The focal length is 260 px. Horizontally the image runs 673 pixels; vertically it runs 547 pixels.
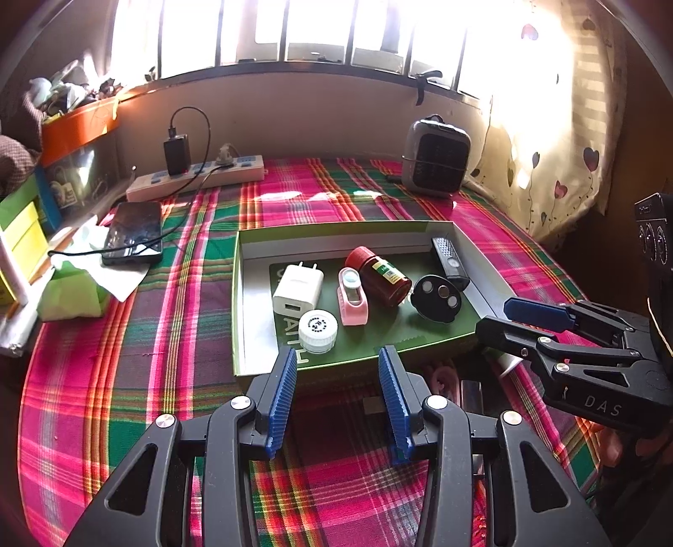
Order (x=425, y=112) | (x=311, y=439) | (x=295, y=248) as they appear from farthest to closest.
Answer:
(x=425, y=112) → (x=295, y=248) → (x=311, y=439)

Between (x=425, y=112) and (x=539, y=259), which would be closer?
(x=539, y=259)

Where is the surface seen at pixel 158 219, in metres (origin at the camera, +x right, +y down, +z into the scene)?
(-0.237, -0.089, 0.280)

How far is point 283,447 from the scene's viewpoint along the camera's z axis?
13.4cm

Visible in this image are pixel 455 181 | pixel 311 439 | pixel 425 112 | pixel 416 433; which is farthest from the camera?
pixel 425 112

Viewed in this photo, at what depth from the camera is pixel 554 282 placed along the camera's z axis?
0.289 m

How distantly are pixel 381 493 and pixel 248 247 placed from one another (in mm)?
231

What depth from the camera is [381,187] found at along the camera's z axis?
42.7 cm

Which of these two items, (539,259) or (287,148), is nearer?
(539,259)

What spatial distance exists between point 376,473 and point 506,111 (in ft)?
2.499

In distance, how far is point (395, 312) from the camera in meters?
0.219

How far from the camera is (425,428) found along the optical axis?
69 mm

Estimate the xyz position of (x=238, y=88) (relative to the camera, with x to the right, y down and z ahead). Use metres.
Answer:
(-0.201, -0.407, 0.394)

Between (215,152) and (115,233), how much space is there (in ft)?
1.109

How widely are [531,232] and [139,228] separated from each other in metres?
0.762

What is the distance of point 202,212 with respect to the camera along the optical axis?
0.314 m

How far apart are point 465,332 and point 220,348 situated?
0.674ft

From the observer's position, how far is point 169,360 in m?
0.162

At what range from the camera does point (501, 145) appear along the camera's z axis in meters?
0.504

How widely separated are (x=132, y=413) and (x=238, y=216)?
251mm

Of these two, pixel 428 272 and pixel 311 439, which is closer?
pixel 311 439

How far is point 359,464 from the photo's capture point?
13.0 centimetres

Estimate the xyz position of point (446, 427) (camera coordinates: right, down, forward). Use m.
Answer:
(0.033, 0.042, 0.064)
